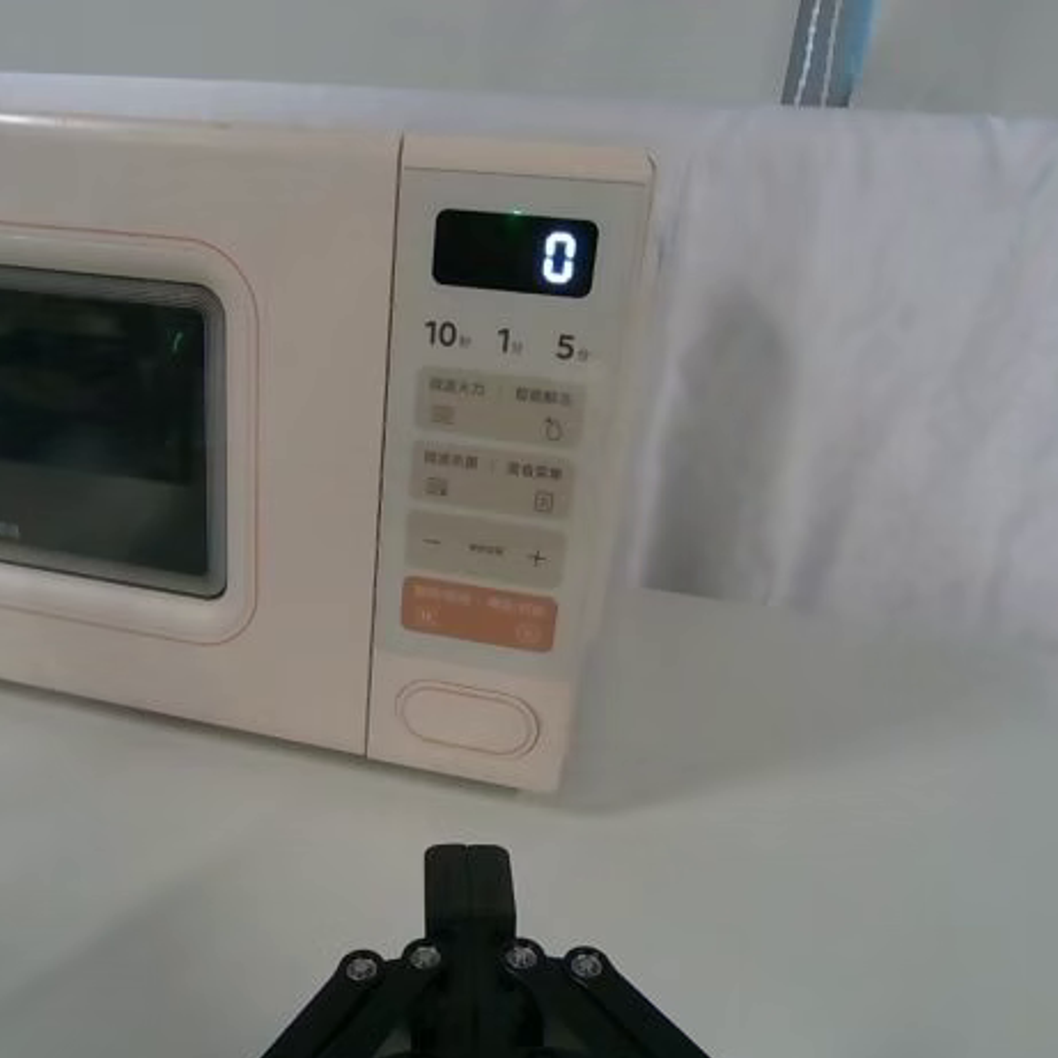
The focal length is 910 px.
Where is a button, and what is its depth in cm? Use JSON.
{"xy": [460, 717], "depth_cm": 36.6}
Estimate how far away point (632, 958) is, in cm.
31.3
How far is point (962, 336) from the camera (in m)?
0.589
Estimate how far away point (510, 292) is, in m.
0.302
